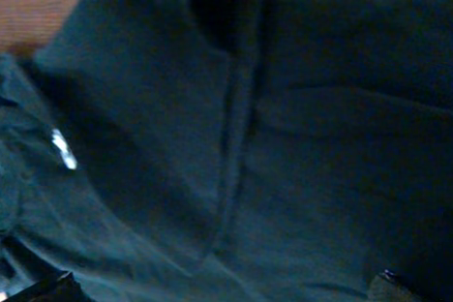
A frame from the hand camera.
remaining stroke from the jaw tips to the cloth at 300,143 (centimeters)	3.6
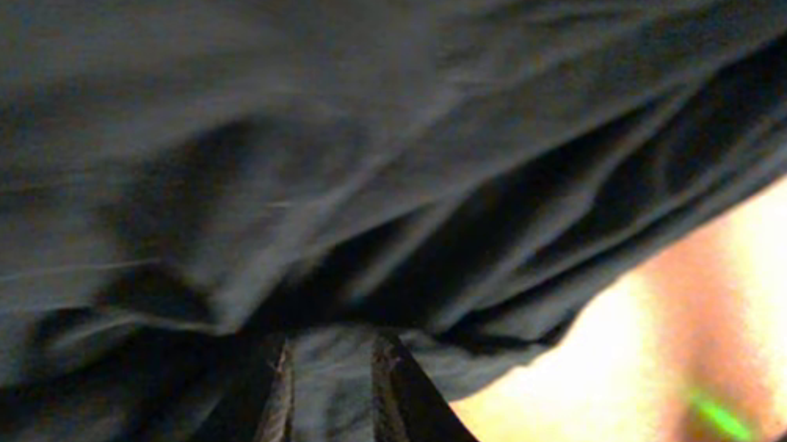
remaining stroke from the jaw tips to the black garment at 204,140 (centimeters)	5.2
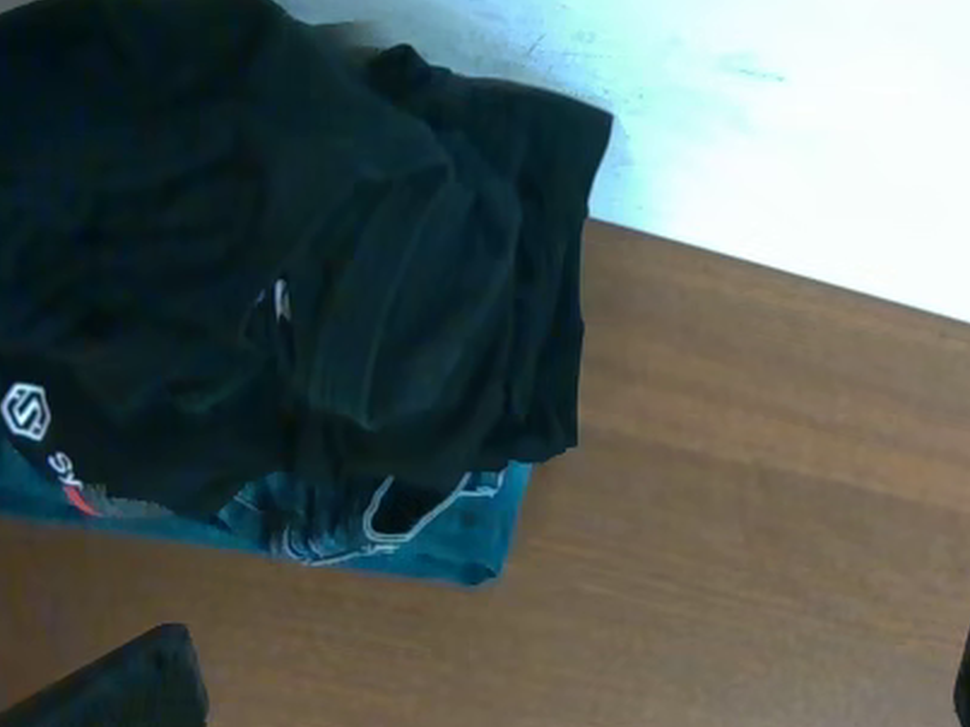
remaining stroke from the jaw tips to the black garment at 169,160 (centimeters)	22.2
